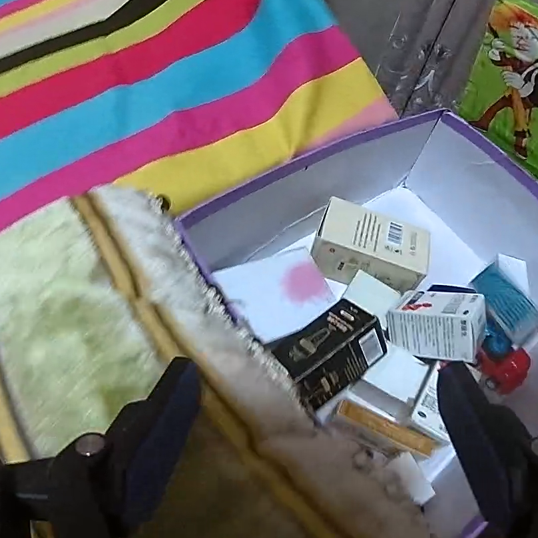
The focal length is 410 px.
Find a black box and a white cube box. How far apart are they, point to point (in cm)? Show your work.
Black box: at (326, 356), depth: about 26.6 cm
White cube box: at (426, 170), depth: about 43.5 cm
Gap across the image: about 19.6 cm
Depth gap = 43.5 - 26.6 = 16.9 cm
Distance = sqrt(gap across the image^2 + depth gap^2) = sqrt(19.6^2 + 16.9^2) = 25.9 cm
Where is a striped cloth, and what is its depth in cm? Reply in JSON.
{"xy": [145, 37], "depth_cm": 34.1}
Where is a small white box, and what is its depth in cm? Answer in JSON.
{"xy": [441, 325], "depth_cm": 28.8}
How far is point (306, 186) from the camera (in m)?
0.32
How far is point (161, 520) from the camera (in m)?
0.09
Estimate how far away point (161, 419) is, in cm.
8.4
